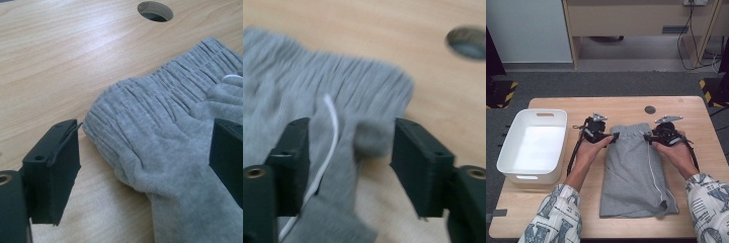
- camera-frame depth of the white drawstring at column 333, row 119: 14.5cm
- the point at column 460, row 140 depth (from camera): 16.8cm
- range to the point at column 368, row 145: 13.7cm
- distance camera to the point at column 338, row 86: 16.4cm
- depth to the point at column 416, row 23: 23.7cm
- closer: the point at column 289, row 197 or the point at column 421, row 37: The point at column 289, row 197
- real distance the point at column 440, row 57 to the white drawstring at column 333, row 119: 12.5cm
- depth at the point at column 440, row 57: 21.2cm
